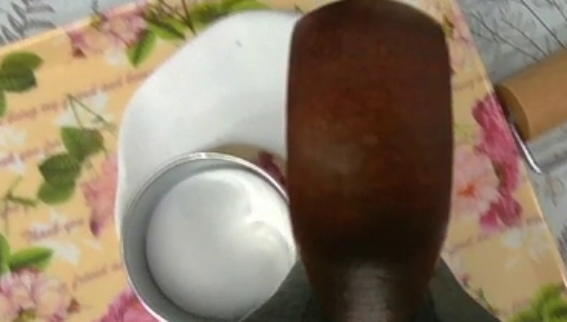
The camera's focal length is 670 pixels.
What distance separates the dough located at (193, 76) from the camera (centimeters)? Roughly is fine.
Approximately 30 cm.
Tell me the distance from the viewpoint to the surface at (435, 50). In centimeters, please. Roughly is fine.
Around 6 cm.
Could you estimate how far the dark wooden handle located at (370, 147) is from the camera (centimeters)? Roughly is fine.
About 6 cm.
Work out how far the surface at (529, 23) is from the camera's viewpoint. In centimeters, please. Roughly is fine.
Estimated at 31 cm.
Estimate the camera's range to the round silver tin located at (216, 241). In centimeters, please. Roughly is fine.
That's 29 cm.
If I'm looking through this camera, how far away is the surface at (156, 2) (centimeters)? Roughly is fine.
Around 29 cm.
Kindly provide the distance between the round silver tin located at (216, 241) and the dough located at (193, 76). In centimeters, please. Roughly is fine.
Roughly 7 cm in a straight line.
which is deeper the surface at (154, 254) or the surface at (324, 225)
The surface at (154, 254), I'd say.
